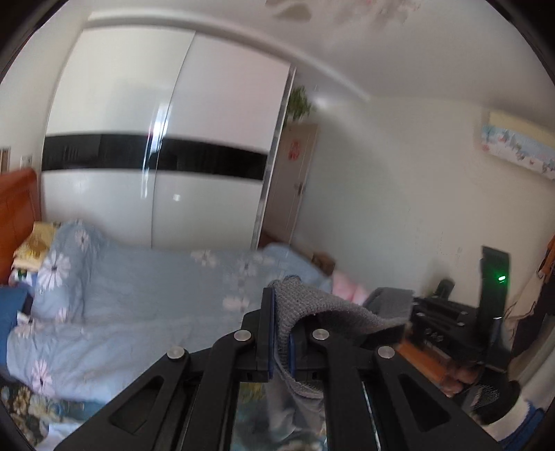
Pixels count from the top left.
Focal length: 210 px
Q: So how far away from us is pixel [156, 198] in this picture? Round it.
A: Roughly 1.3m.
Q: So how far away from us is pixel [193, 285] in this picture? Round it.
A: Roughly 1.0m.
Q: Less than 3m from the camera: is that where pixel [386, 171] is?
A: Yes.
Q: Pixel [193, 285] from pixel [156, 198], distance? Round it.
A: Roughly 0.7m.
Q: Is pixel [216, 193] out past 0.8m from the camera?
A: Yes.
Q: What is the depth value of pixel [296, 107]? Round it.
A: Roughly 1.6m.
Q: what is distance between pixel [386, 171] and pixel [180, 223]
Round it.
A: Roughly 1.8m.
Q: Could you tell me how far apart pixel [233, 87] and pixel [216, 193] really are? Round it.
A: Roughly 0.8m.
